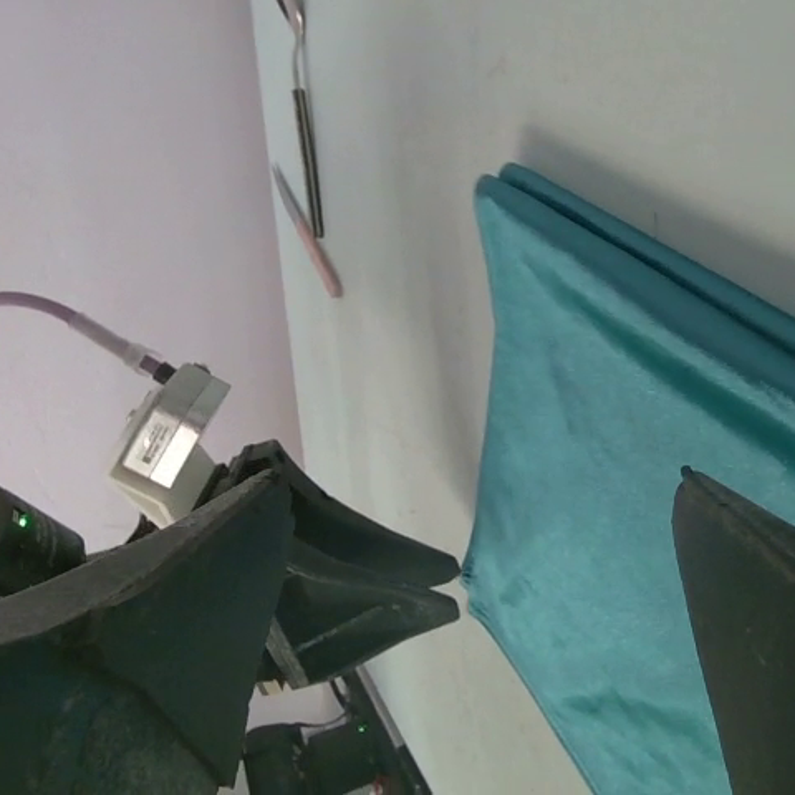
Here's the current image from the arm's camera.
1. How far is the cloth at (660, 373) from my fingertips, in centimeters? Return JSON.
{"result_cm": 9.7}
